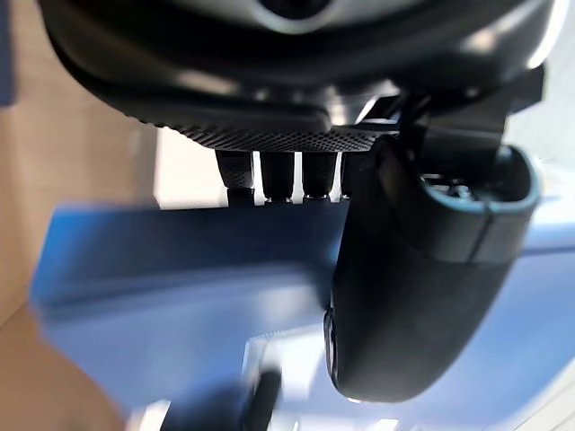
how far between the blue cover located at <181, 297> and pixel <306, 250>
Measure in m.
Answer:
Roughly 0.044 meters
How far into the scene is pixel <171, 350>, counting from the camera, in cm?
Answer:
Roughly 10.9 centimeters
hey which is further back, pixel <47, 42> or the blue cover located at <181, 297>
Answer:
Pixel <47, 42>
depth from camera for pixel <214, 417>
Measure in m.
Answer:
Roughly 0.161 meters
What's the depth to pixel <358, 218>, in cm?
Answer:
Roughly 6.1 centimeters
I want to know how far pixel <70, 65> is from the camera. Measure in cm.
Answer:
Roughly 4.8 centimeters
